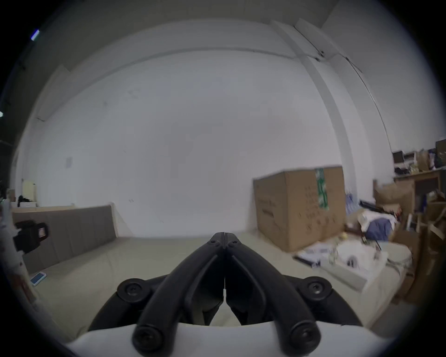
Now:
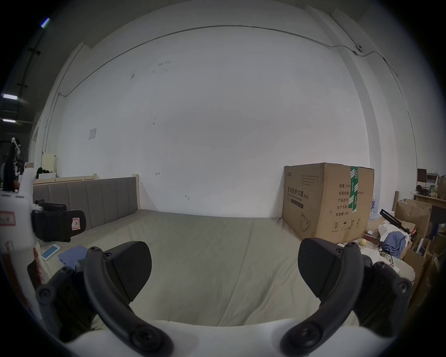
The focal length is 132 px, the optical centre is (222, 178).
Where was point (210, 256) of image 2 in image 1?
hidden
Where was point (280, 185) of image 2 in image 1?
[250, 198]
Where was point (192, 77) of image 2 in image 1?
[158, 102]
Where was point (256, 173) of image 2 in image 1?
[225, 190]
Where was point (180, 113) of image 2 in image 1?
[148, 138]
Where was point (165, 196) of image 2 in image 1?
[140, 221]
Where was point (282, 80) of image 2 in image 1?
[243, 97]
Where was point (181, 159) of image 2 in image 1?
[152, 184]
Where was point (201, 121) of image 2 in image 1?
[168, 145]
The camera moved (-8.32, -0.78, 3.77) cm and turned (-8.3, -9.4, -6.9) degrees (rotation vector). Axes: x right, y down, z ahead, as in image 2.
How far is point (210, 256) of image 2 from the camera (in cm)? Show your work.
In image 1: hidden, so can't triangulate
Estimated depth ~ 57.1 cm
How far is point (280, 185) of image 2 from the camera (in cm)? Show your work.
In image 1: (250, 198)
Lens distortion: small
Corrected for the turn = (250, 198) rotated by (8.3, 9.4, 6.9) degrees = (271, 184)
Parallax in x = 271 - 280 = -9 px, too small to triangulate
Estimated depth ~ 117.1 cm
